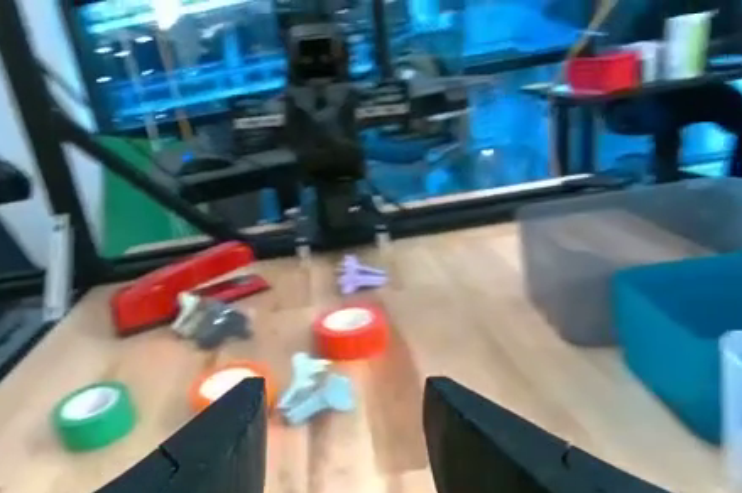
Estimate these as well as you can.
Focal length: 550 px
**Question:** Dragging the blue bin at (687, 301) to the right in the image: away from the centre or toward the centre?
**Answer:** Away from the centre.

**Question:** If this photo were mirrored left to right, would the part of the blue bin at (687, 301) end up on the right half?
**Answer:** No.

